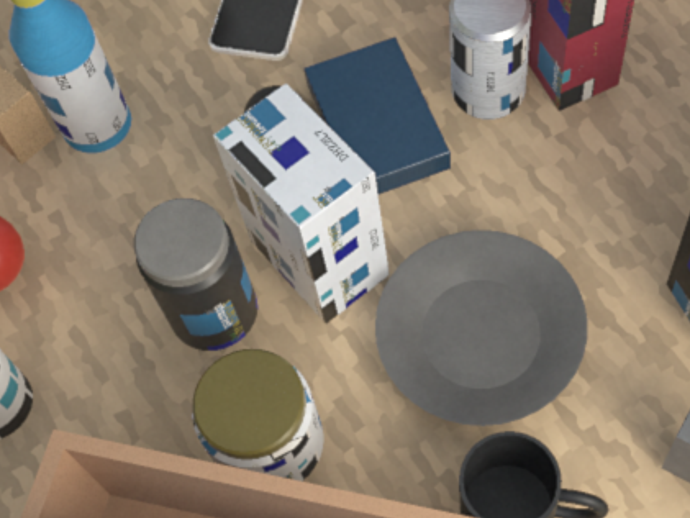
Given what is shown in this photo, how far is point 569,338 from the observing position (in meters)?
0.960

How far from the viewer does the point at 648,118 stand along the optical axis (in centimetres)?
106.2

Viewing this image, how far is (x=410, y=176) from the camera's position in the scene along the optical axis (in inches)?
41.09

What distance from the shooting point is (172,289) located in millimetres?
898

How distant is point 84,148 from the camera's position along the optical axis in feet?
3.583

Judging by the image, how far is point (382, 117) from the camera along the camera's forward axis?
3.456 ft

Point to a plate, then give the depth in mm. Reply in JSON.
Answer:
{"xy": [481, 328], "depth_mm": 984}

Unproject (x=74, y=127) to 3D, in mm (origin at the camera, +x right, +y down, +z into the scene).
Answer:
(-229, -112, 1061)

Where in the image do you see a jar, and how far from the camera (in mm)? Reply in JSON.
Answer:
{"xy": [258, 415], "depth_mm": 868}

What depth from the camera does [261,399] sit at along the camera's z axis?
87.3 centimetres

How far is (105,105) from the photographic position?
1053 millimetres
